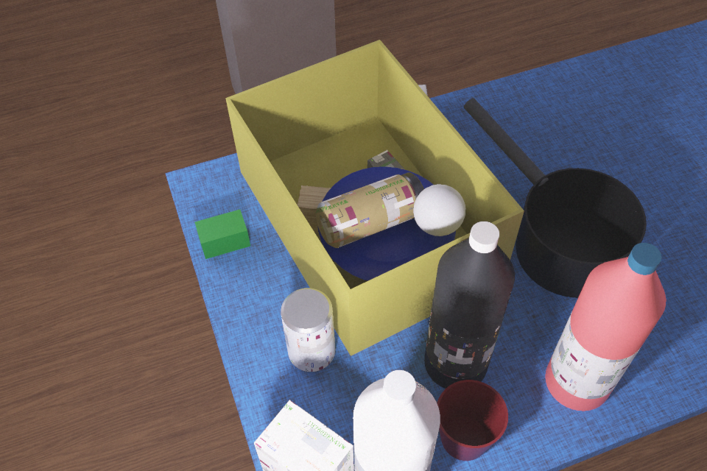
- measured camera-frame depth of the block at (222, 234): 1144 mm
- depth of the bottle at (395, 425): 734 mm
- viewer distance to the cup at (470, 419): 1015 mm
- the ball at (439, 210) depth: 1028 mm
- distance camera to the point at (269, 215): 1198 mm
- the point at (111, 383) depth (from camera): 2045 mm
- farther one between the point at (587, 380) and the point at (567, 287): the point at (567, 287)
